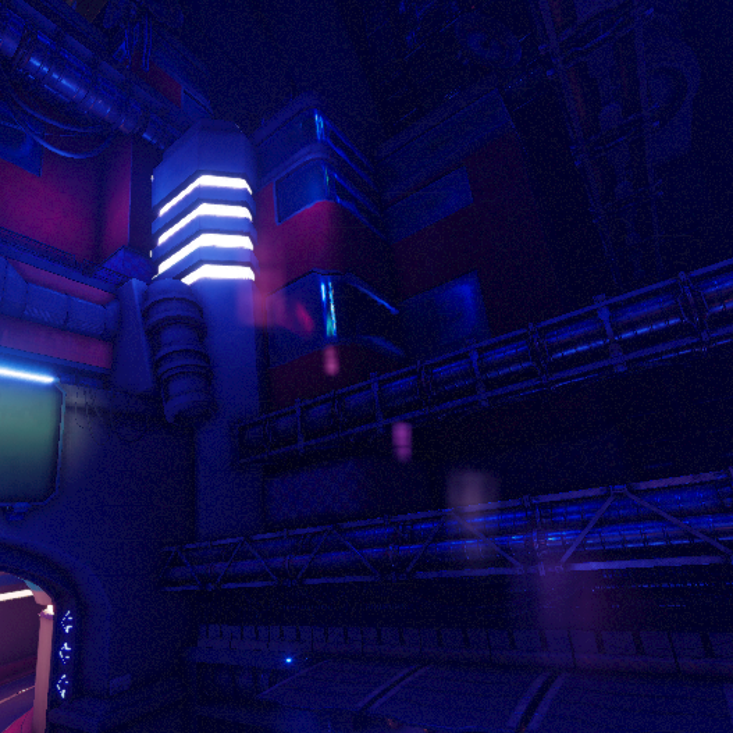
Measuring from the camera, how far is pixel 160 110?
39314mm

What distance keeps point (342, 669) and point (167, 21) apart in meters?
53.8

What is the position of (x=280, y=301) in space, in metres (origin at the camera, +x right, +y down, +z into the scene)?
(-5.81, -4.29, 30.21)

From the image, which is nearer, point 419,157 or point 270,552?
point 270,552

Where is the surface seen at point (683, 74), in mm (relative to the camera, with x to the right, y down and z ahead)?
(18283, -16731, 27080)

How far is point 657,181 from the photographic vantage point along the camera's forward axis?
2109 centimetres

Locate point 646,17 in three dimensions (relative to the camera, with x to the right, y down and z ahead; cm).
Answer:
(826, -1026, 1399)

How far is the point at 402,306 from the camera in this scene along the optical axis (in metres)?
34.0

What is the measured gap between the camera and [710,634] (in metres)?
11.3

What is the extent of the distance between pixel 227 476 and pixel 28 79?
33562 mm

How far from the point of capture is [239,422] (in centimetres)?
2651

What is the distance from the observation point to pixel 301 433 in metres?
23.4

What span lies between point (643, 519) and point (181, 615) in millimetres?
22175

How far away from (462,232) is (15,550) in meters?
31.7

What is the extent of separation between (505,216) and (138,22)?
39.1 meters

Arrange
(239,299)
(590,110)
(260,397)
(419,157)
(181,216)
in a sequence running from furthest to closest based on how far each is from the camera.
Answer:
(419,157)
(181,216)
(239,299)
(260,397)
(590,110)

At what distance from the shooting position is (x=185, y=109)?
44.4m

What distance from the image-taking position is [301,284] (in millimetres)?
29403

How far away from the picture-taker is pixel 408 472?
26.2 m

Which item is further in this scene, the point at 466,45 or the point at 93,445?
the point at 466,45

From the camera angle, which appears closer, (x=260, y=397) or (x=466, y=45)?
(x=260, y=397)

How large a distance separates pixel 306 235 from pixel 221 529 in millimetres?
18981

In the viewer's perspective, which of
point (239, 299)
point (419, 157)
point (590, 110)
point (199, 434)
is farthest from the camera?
point (419, 157)
